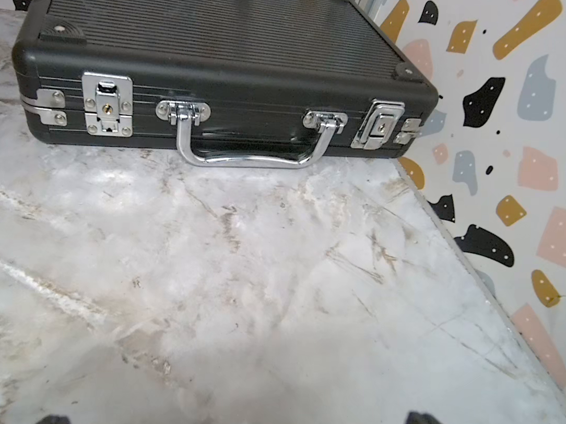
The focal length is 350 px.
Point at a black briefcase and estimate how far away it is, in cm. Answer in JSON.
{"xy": [242, 68], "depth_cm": 22.8}
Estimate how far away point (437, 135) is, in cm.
35.2
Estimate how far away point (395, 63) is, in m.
0.287
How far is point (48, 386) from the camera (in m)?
0.151
